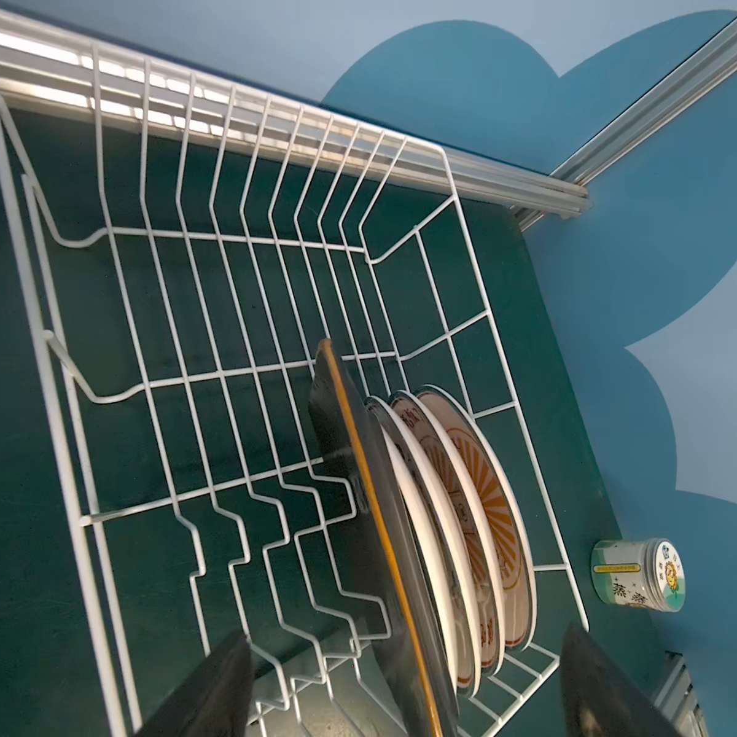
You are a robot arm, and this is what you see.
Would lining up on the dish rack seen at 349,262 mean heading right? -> No.
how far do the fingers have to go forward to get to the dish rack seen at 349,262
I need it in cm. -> 39.0 centimeters.
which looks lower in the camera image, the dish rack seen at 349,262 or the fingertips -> The fingertips.
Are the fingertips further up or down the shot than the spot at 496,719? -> Up.
